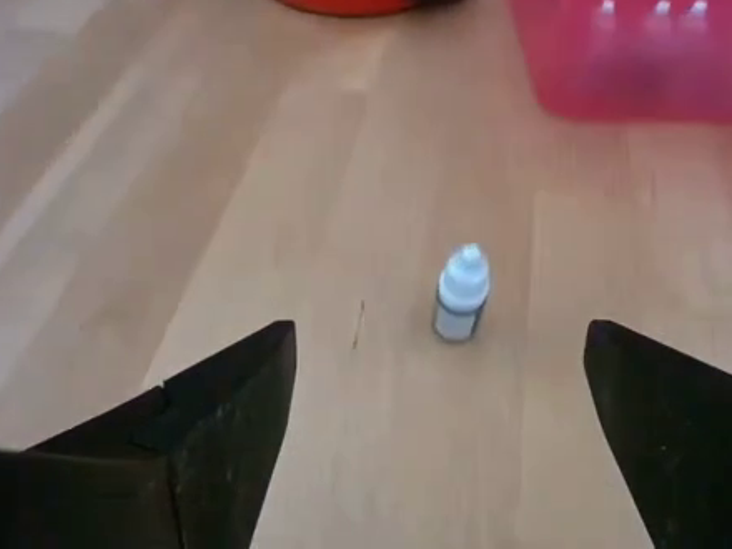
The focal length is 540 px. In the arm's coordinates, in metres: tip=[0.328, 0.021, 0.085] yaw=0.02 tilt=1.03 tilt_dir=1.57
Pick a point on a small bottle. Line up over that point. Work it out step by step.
Small bottle: at (466, 273)
Going straight down, the gripper lands at: (416, 484)
Gap right in the picture: about 0.016 m
Gap up in the picture: about 0.057 m
Picture right, in the arm's axes = (cos(yaw), sin(yaw)) = (cos(0.02), sin(0.02)) = (1.000, 0.020)
Picture up, in the arm's axes = (-sin(yaw), cos(yaw)) = (-0.020, 1.000)
Move = gap right * picture right + gap up * picture up = 0.016 * (1.000, 0.020) + 0.057 * (-0.020, 1.000) = (0.015, 0.057) m
Goal = tip + move = (0.328, 0.021) + (0.015, 0.057) = (0.343, 0.078) m
Distance to move = sqrt(0.015^2 + 0.057^2) = 0.059 m
Lined up already (within 0.02 m)? 0.059 >= 0.02, so no
